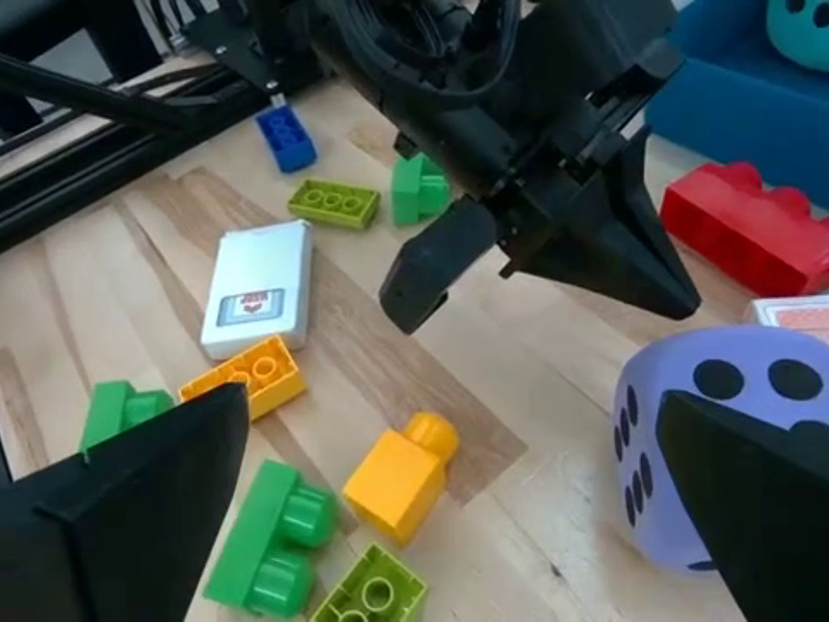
Input: Seen from the reverse side of a transparent slide of this photo, which side of the green brick near (261,576) is the purple die near (765,370) on: right or left?
Output: left
Input: In a mirror-image copy of this picture, where would the purple die near (765,370) be relative to the green brick near (261,576): left or right?
Output: left
